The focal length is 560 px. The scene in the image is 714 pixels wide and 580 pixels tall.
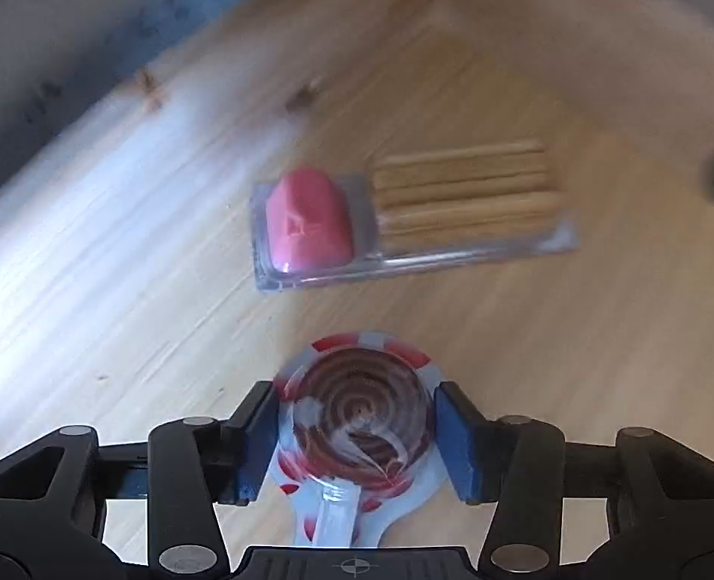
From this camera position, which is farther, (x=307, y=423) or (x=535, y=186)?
(x=535, y=186)

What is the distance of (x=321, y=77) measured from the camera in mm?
224

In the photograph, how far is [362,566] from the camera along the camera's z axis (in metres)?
0.06

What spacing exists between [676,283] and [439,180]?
10.9 centimetres

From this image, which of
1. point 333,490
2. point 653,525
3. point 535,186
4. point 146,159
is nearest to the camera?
point 653,525

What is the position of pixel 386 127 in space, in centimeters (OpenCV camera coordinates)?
(1.3, -6.9, 23.2)

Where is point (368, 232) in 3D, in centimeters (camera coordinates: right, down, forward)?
(0.4, -2.2, 21.4)

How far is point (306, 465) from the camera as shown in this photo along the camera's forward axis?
133mm

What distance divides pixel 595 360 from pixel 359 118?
0.14 m

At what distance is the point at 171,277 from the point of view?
0.663 ft

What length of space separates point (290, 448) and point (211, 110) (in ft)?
0.40

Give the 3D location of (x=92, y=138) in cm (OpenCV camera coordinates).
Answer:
(-8.2, -4.6, 15.6)

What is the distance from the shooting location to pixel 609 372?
0.19 meters

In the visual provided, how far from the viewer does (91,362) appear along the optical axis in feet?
0.62

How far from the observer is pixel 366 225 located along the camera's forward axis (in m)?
0.21

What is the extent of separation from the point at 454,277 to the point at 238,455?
0.416 feet

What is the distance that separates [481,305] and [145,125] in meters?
0.13

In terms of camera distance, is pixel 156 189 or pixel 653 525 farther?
pixel 156 189

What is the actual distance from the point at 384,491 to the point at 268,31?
0.16 m

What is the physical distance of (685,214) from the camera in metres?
0.22

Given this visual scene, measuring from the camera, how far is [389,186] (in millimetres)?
219

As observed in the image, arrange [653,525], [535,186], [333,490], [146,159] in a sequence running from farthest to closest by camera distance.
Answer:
[535,186] > [146,159] > [333,490] > [653,525]

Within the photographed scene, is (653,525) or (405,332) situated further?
(405,332)
